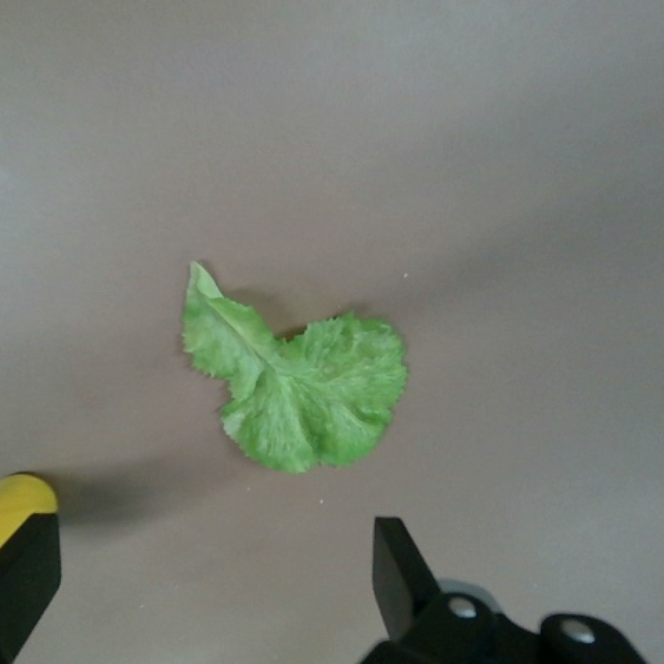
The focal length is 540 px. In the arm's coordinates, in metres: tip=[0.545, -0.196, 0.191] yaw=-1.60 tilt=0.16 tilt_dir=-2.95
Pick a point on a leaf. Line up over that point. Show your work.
Leaf: at (316, 394)
Spot straight below the gripper: (226, 349)
Gap right in the image ≈ 0.059 m
Gap up in the image ≈ -0.034 m
Image right, in the arm's axes = (cos(yaw), sin(yaw)) = (cos(-1.60), sin(-1.60)) = (-0.029, -1.000)
Image up, in the arm's axes = (-sin(yaw), cos(yaw)) = (1.000, -0.029)
Move = gap right × image right + gap up × image up = 0.059 × (-0.029, -1.000) + (-0.034) × (1.000, -0.029) = (-0.036, -0.058) m
Goal = tip + move = (0.545, -0.196) + (-0.036, -0.058) = (0.509, -0.254) m
Distance to move = √((-0.036)² + (-0.058)²) = 0.068 m
Lined up to begin with (within 0.02 m)? 0.068 ≥ 0.02, so no
